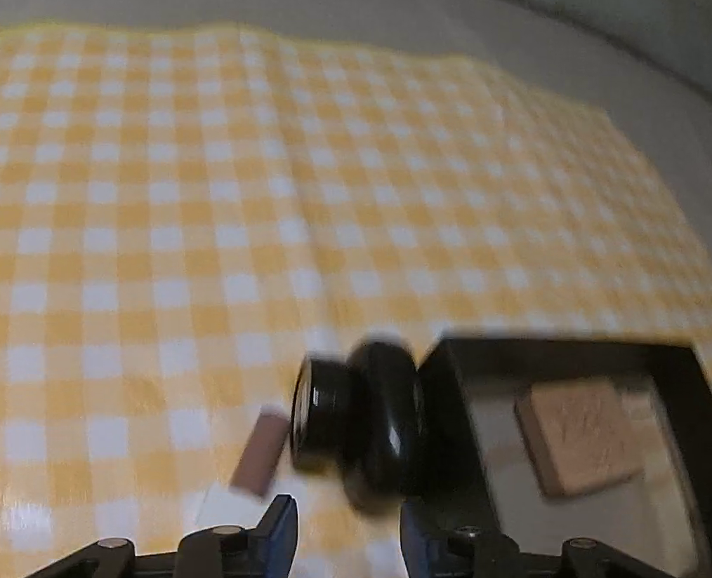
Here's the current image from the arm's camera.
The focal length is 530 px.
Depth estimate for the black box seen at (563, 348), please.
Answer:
10.4 in
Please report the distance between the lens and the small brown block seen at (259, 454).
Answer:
8.7 in
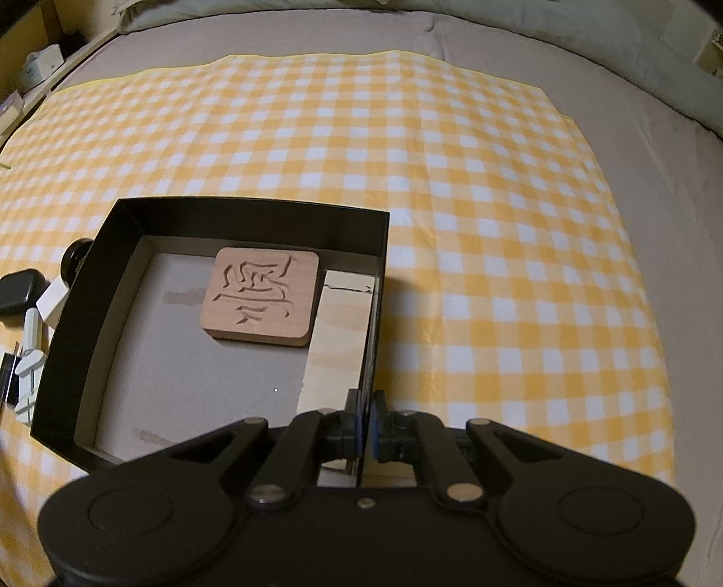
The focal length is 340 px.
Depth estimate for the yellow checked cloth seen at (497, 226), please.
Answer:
10.9 in
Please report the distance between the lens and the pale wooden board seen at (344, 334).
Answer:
8.2 in
